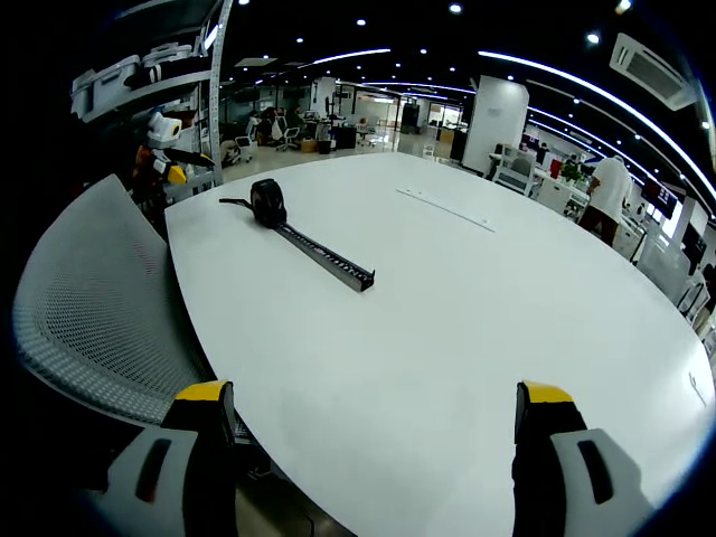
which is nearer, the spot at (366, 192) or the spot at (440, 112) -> The closer one is the spot at (366, 192).
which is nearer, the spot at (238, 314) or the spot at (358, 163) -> The closer one is the spot at (238, 314).
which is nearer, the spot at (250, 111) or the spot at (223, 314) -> The closer one is the spot at (223, 314).
